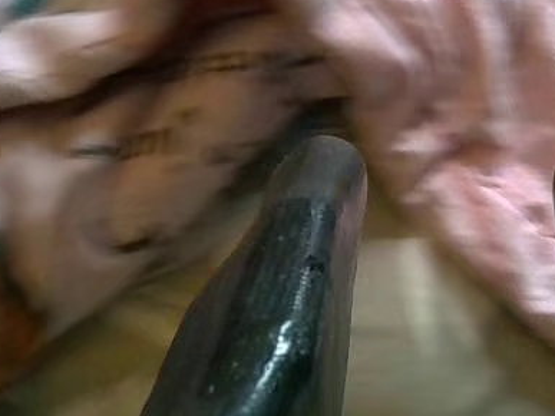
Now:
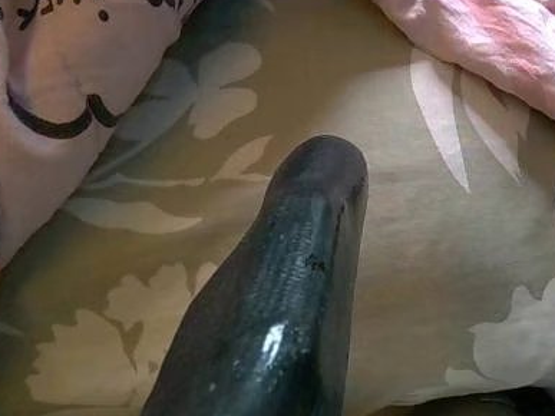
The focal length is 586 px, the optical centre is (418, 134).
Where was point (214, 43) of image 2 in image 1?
[250, 191]
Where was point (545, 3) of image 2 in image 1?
[523, 209]
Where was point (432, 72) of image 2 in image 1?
[420, 249]
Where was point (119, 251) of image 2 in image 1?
[130, 354]
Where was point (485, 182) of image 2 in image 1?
[445, 355]
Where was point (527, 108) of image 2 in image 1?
[493, 296]
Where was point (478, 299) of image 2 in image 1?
out of view
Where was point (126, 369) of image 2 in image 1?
out of view
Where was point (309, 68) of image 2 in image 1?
hidden
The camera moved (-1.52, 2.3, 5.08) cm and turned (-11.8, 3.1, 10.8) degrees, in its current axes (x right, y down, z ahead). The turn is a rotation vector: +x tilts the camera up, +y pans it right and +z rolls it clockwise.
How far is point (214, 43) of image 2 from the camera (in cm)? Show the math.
Match in image 1: (250, 191)
Lens distortion: small
Corrected for the turn = (250, 191) rotated by (11.8, -3.1, -10.8) degrees = (219, 105)
Parallax in y = 105 − 43 = 62 px
Pixels from centre = 105 − 134 = -29 px
Depth = (focal length × move down − pixels from centre × move ahead) ÷ parallax = (586 × 2.3 − (-29) × 5.08) ÷ 62 = (1347.8 − (-147.32)) ÷ 62 = 1495.12 ÷ 62 = 24.1 cm
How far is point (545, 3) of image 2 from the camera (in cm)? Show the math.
Match in image 1: (523, 209)
Lens distortion: small
Corrected for the turn = (523, 209) rotated by (11.8, -3.1, -10.8) degrees = (491, 71)
Parallax in y = 71 − 3 = 68 px
Pixels from centre = 71 − 134 = -63 px
Depth = (focal length × move down − pixels from centre × move ahead) ÷ parallax = (586 × 2.3 − (-63) × 5.08) ÷ 68 = (1347.8 − (-320.04)) ÷ 68 = 1667.84 ÷ 68 = 24.5 cm
